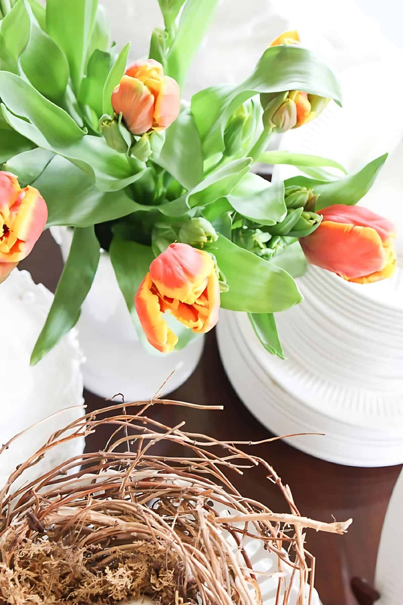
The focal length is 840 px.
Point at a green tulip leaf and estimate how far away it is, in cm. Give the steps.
Position in the image: (260, 81)
Edge pixels: (196, 121), (319, 62)
Span in pixels = √((319 − 196)² + (121 − 62)²) = 136 px
Real span ≈ 8.1 cm
Distance = focal length × real span ÷ span in pixels = 840 × 8.1 ÷ 136 = 50.0 cm
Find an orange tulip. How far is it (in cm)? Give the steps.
Position in the image: (178, 294)
Edge pixels: (155, 347), (198, 250)
Span in pixels = √((198 − 155)² + (347 − 250)²) = 106 px
Real span ≈ 5.7 cm
Distance = focal length × real span ÷ span in pixels = 840 × 5.7 ÷ 106 = 45.2 cm
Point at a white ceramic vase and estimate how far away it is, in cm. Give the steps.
Position in the image: (122, 341)
Edge pixels: (51, 228), (161, 394)
Span in pixels = √((161 − 51)² + (394 − 228)²) = 199 px
Real span ≈ 16.7 cm
Distance = focal length × real span ÷ span in pixels = 840 × 16.7 ÷ 199 = 70.5 cm
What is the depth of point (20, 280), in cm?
64.1
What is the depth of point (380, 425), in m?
0.642
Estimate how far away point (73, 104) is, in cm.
54.5
